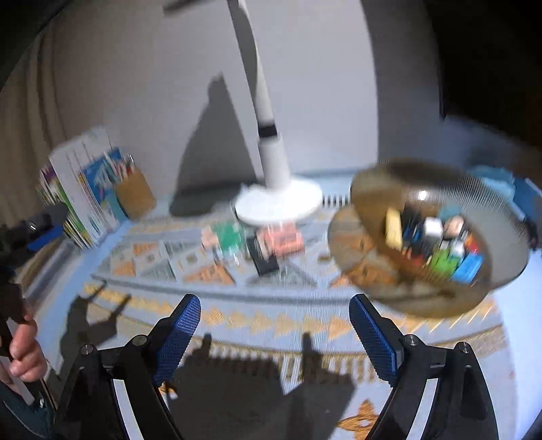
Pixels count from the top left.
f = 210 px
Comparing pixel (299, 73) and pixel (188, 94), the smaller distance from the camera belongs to pixel (299, 73).
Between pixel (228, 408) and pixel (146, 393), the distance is 143 millimeters.
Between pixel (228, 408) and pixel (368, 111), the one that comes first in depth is pixel (228, 408).
